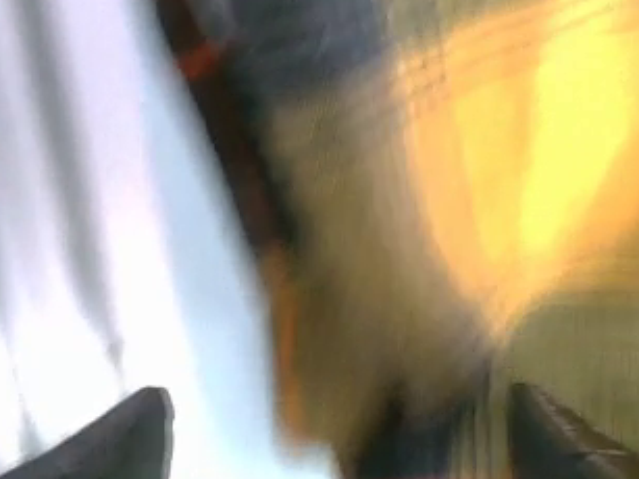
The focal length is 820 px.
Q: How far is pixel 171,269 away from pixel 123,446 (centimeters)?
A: about 8.5 cm
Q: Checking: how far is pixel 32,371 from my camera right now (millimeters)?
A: about 204 mm
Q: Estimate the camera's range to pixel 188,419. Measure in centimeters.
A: about 20.2 cm
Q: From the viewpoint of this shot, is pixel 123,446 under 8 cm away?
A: no
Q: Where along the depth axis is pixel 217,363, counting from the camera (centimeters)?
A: about 20.0 cm
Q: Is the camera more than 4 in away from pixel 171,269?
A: yes
